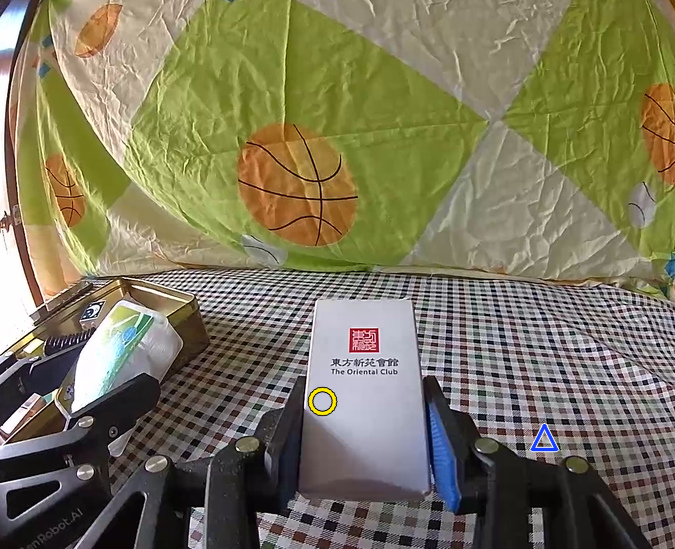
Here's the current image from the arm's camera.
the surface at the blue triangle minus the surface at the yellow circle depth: 6.1 cm
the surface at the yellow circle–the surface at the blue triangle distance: 17.2 cm
